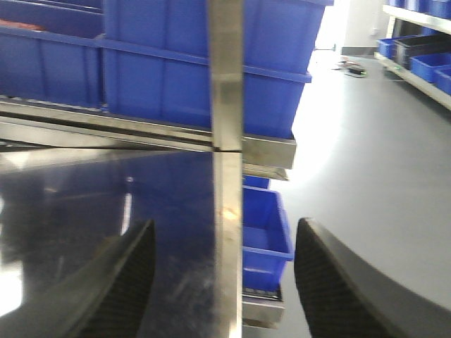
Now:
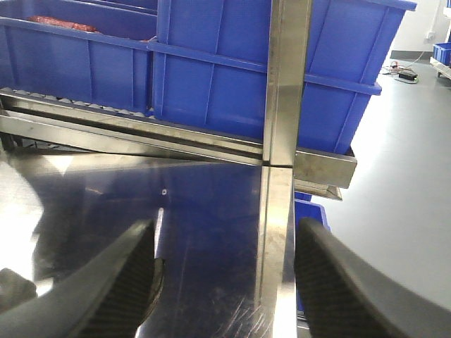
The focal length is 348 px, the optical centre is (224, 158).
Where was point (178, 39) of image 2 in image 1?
[126, 36]
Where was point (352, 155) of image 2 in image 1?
[293, 139]
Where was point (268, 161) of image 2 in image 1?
[219, 147]
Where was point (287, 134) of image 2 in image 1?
[233, 122]
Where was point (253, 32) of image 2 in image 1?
[196, 28]
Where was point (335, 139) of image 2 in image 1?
[277, 125]
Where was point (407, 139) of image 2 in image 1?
[356, 128]
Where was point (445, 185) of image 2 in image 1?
[391, 169]
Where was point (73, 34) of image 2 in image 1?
[21, 33]
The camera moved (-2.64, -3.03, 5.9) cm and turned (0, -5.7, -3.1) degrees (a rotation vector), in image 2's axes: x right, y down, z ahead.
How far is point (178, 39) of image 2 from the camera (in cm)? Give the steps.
In image 1: (126, 36)
Lens distortion: small
With the camera's turn undone = (126, 36) rotated by (0, 5.7, 3.1) degrees = (169, 35)
Disparity in x = 169 − 178 = -9 px, too small to triangulate
Depth ≈ 70.6 cm
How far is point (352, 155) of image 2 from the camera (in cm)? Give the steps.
In image 1: (293, 139)
Lens distortion: small
With the camera's turn undone = (293, 139) rotated by (0, 5.7, 3.1) degrees = (331, 143)
Disparity in x = 331 − 352 = -21 px
Pixels from centre = 331 − 224 = 107 px
Depth = (focal length × move right − pixels from centre × move ahead) ÷ disparity = (348 × (-2.64) − 107 × 5.9) ÷ (-21) = (-918.72 − 631.3) ÷ (-21) = -1550.02 ÷ (-21) = 73.8 cm
